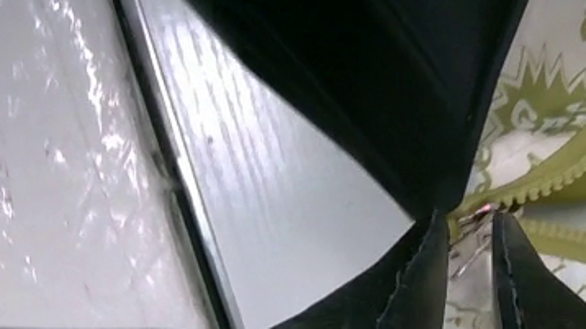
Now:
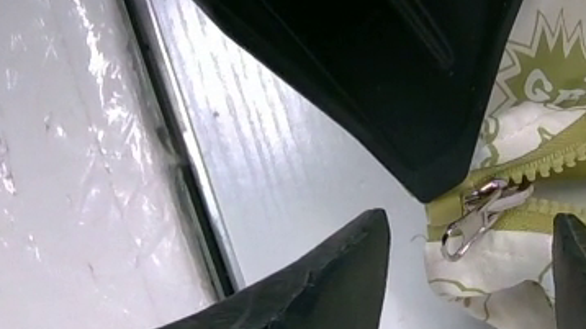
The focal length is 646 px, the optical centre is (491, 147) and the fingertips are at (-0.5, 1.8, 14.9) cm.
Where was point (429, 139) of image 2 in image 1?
[428, 166]
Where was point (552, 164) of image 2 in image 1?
[540, 188]
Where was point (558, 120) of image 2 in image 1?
[545, 147]
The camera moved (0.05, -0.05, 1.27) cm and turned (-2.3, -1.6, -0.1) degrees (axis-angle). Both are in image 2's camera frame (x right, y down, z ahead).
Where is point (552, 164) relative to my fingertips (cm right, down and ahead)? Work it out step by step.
Match in image 1: (540, 188)
Lens distortion: small
With the camera's turn undone = (540, 188) rotated by (2.3, 1.6, 0.1) degrees = (558, 162)
Parallax in x = 558 - 552 = 6 px, too small to triangulate
Depth ≈ 15.7 cm
Right of the camera = (x - centre x) × depth / focal length = (552 - 491) × 15.7 / 646 = 1.5 cm
Down from the camera = (y - centre y) × depth / focal length = (164 - 147) × 15.7 / 646 = 0.4 cm
From the fingertips = (right, down, depth) - fingertips = (1.5, 0.4, 15.7) - (-0.5, 1.8, 14.9) = (2.0, -1.4, 0.8) cm
Between the fingers? no
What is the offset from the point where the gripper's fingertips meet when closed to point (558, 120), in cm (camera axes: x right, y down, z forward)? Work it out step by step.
Match in image 1: (545, 147)
Lens distortion: small
With the camera's turn undone = (545, 147) rotated by (2.3, 1.6, 0.1) degrees = (563, 121)
Parallax in x = 563 - 558 = 5 px, too small to triangulate
Depth ≈ 15.9 cm
Right of the camera = (x - centre x) × depth / focal length = (558 - 491) × 15.9 / 646 = 1.6 cm
Down from the camera = (y - centre y) × depth / focal length = (120 - 147) × 15.9 / 646 = -0.7 cm
From the fingertips = (right, down, depth) - fingertips = (1.6, -0.7, 15.9) - (-0.5, 1.8, 14.9) = (2.1, -2.5, 1.0) cm
Between the fingers? no
